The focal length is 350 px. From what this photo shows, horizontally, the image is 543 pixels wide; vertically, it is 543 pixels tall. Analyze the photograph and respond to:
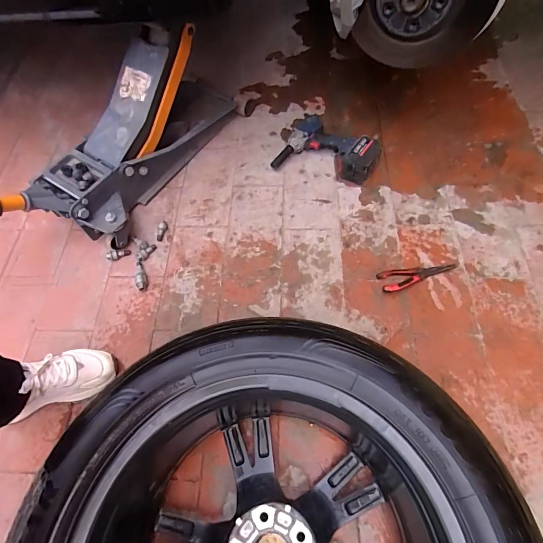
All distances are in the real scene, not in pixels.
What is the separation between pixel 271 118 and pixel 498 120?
2.463 ft

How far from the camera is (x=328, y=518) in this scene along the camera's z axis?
62.1 cm

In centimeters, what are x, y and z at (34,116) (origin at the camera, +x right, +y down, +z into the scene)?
(-88.2, -57.7, 131.2)

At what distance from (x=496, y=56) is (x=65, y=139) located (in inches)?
61.95

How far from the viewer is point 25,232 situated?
1.02 m

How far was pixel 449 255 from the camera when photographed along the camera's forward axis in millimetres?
914

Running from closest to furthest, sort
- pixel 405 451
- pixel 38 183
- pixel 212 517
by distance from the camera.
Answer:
1. pixel 405 451
2. pixel 212 517
3. pixel 38 183

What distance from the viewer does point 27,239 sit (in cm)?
101.7

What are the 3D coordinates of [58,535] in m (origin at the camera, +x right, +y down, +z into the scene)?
(-0.285, 0.354, 0.471)

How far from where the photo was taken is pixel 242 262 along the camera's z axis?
3.082 feet

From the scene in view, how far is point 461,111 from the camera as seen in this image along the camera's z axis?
1208 mm

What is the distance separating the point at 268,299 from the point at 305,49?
3.589 ft

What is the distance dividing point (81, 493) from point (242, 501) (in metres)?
0.27

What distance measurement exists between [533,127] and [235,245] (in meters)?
1.04

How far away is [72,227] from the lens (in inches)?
39.84

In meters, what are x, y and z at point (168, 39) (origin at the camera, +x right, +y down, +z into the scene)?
(-0.268, -0.601, 0.915)

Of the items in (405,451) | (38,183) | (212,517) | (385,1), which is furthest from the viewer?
(38,183)

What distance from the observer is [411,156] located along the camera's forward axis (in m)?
1.09

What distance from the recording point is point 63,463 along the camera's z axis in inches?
20.00

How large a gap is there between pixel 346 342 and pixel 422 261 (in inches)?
18.13

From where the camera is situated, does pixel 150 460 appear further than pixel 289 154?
No

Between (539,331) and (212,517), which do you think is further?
(539,331)

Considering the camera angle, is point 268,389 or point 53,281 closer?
point 268,389
